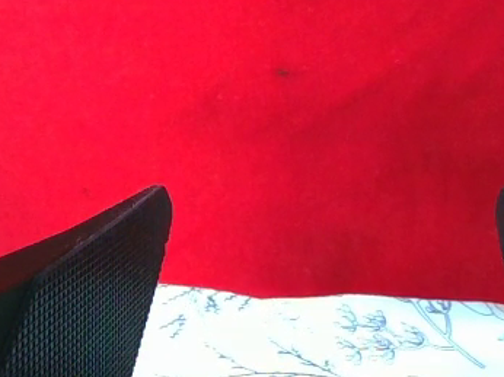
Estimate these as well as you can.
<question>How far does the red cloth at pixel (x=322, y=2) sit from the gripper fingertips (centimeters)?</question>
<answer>7.2</answer>
